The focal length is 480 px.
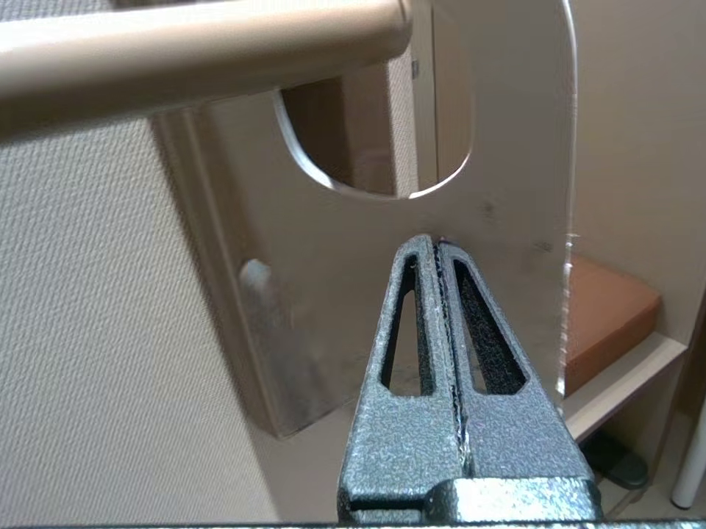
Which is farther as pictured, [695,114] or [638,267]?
[638,267]

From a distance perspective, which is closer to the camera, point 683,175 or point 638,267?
point 683,175

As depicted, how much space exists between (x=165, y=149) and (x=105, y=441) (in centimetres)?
10.7

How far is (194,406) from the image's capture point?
191 millimetres

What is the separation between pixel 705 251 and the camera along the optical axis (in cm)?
70.2

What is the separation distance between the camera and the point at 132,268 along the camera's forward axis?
160 millimetres

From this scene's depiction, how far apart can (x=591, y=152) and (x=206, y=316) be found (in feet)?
2.70

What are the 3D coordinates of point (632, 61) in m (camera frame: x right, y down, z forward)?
(0.429, -0.313, 0.702)

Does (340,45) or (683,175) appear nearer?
(340,45)

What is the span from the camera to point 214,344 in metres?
0.18

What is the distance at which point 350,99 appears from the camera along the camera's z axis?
0.16 metres

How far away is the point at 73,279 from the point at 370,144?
104 millimetres

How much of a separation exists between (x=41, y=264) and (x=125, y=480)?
0.09m

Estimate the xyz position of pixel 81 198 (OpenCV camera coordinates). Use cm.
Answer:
(-7.9, -1.9, 14.5)

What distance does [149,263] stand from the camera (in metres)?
0.16

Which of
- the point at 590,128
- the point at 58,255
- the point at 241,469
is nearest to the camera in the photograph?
the point at 58,255

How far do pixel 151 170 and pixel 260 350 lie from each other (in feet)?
0.23

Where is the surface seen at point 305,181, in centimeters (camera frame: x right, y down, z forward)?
(-1.3, -2.4, 13.9)

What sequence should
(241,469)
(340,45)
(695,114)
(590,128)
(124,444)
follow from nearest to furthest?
(340,45), (124,444), (241,469), (695,114), (590,128)

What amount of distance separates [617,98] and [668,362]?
1.469ft

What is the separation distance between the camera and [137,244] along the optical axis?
0.517ft

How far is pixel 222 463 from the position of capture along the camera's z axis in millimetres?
210

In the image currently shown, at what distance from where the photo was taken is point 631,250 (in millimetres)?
809
